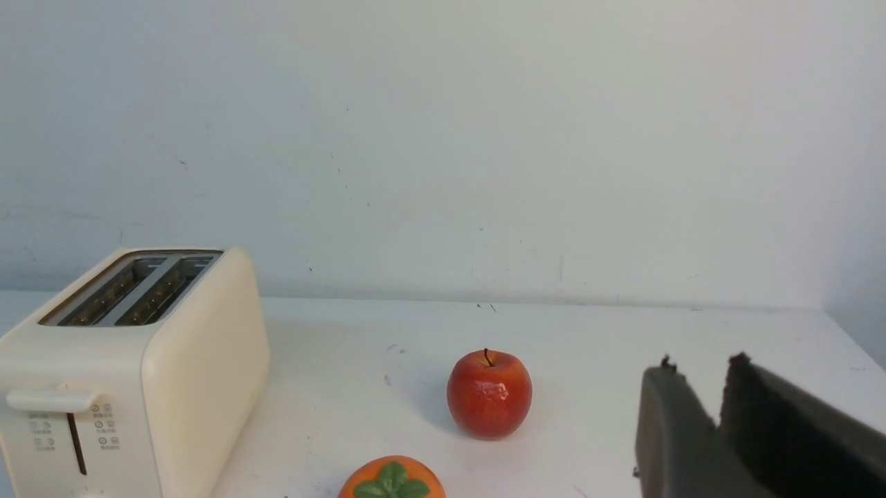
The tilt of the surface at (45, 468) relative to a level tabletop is 89 deg.
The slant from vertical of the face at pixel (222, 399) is 1 deg.
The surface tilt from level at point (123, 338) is 9 deg.
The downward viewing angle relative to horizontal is 21 deg.
